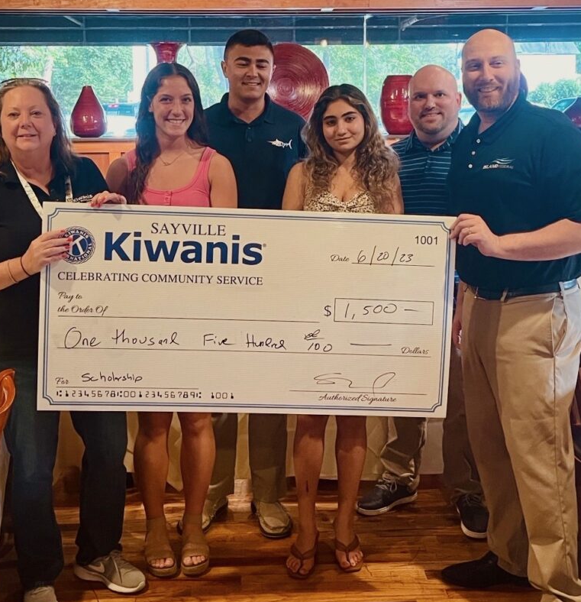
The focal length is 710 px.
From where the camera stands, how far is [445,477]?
279cm

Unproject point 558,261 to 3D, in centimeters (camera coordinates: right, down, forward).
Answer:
(71, -10, 190)

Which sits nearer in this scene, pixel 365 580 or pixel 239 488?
pixel 365 580

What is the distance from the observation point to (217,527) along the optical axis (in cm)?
266

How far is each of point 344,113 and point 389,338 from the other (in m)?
0.67

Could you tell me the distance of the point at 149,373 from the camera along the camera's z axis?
2.02m

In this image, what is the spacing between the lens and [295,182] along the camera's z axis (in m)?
2.16

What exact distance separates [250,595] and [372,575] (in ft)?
1.34

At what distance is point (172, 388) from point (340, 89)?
102 cm

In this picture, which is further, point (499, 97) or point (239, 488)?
point (239, 488)

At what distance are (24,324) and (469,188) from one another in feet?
4.30

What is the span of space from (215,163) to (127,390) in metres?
0.72

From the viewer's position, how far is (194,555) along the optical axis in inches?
90.9

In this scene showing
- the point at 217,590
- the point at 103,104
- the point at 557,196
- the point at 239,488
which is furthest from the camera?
the point at 103,104

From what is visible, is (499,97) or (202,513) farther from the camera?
(202,513)

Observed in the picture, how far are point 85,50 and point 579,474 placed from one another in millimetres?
3999

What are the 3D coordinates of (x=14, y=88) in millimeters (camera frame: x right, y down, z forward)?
(-751, -580, 1879)

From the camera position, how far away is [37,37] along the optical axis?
4.63m

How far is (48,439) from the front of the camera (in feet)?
6.56

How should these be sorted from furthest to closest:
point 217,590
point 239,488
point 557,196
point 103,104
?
point 103,104 > point 239,488 > point 217,590 > point 557,196

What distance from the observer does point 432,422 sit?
9.34 feet

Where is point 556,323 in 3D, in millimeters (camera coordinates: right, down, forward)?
(705, 59, 1908)

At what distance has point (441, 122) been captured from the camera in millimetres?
2476
